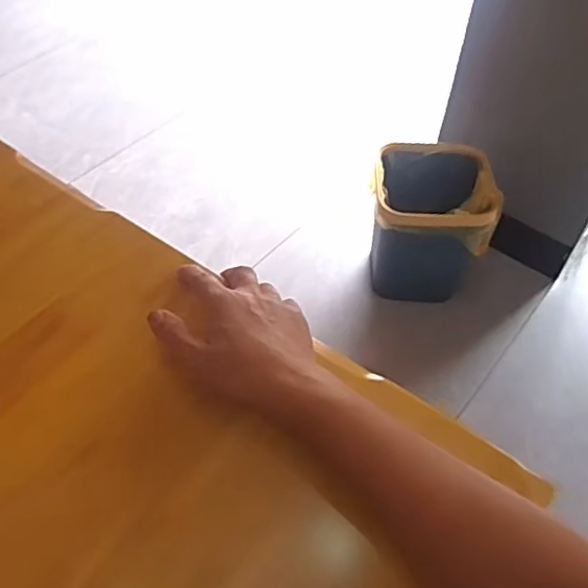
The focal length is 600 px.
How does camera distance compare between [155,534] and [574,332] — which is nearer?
[155,534]

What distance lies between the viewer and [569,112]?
1.207m

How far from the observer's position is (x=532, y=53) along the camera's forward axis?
1.187 metres

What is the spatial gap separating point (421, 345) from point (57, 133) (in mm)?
1240

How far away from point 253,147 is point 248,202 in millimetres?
207

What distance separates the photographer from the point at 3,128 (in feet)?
5.958

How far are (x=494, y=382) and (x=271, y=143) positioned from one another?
910 mm

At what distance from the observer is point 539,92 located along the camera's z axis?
4.018ft

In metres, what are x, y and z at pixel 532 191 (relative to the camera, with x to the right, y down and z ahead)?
(0.532, -0.229, 1.349)

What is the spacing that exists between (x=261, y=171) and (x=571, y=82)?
816 mm

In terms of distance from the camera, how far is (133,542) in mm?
372

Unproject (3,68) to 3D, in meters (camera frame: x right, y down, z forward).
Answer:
(-0.938, -0.729, 1.952)

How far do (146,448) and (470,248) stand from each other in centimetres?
98.3

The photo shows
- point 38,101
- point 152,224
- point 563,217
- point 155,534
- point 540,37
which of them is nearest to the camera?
point 155,534

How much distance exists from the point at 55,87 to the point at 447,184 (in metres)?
1.311

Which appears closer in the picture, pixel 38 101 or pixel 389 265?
pixel 389 265

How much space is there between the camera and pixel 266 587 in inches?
13.97

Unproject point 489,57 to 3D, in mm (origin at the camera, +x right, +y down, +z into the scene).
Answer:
(399, -482, 1235)

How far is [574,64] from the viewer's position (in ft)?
3.772

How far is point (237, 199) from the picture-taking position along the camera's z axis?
1.633 m

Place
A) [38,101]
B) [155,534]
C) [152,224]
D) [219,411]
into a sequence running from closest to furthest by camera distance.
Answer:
[155,534]
[219,411]
[152,224]
[38,101]

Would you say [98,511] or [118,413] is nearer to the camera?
[98,511]

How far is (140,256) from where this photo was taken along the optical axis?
1.692ft
